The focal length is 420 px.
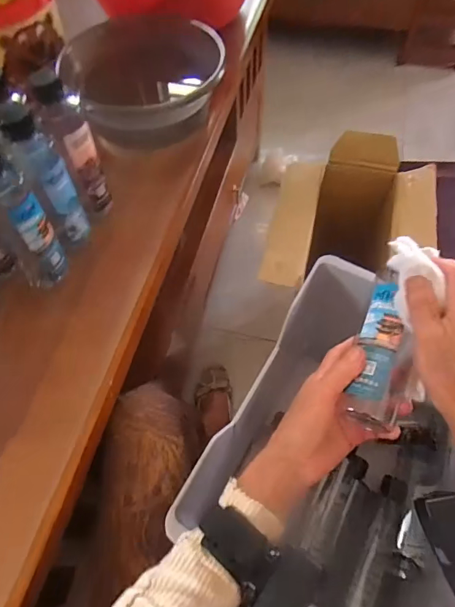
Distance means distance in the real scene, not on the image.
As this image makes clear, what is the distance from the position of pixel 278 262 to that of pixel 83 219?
0.913ft

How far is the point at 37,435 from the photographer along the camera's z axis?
0.425 metres

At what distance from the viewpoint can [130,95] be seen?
2.265 ft

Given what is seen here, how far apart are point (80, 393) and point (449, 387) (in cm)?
36.1

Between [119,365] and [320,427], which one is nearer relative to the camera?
[320,427]

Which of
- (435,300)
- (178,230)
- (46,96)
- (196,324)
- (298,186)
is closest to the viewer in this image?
(435,300)

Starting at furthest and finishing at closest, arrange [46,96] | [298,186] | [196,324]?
[196,324] → [298,186] → [46,96]

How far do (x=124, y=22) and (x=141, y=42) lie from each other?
0.036 meters

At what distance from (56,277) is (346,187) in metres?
0.499

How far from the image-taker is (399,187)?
2.241ft

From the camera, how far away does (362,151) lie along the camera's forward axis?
705mm

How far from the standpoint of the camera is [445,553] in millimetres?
294

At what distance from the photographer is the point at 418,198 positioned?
2.142ft

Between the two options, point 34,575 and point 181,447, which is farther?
point 181,447

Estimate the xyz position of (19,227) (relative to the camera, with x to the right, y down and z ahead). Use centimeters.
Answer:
(-20.5, -7.5, 41.4)

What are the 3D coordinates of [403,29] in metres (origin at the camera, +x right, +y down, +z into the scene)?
(0.634, -0.987, 1.510)

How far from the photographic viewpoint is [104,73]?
663 millimetres

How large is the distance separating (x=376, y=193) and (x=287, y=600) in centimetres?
62.0

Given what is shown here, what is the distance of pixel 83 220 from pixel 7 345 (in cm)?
16.9

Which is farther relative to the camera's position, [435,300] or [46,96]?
[46,96]

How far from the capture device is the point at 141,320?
0.509 m

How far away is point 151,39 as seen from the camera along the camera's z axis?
0.674 m

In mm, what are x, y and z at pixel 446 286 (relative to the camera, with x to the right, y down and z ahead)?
(180, -14, 344)
